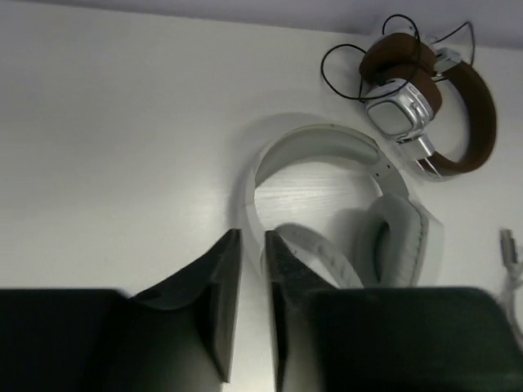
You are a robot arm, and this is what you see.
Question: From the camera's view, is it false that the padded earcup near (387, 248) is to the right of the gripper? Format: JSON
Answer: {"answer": "no"}

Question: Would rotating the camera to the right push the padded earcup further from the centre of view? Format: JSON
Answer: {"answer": "no"}

